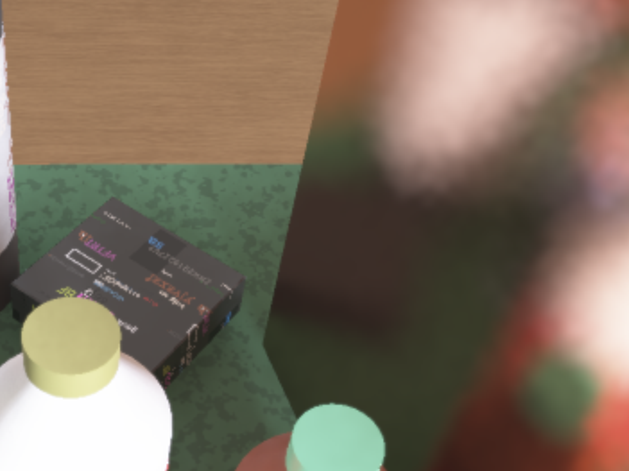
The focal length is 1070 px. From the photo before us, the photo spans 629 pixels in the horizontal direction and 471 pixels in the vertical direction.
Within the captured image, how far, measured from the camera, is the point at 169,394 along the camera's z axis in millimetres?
500

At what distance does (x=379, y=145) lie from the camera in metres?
0.377

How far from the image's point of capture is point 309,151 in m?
0.434

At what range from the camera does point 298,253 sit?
46.4 centimetres

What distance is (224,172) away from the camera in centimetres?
60.9
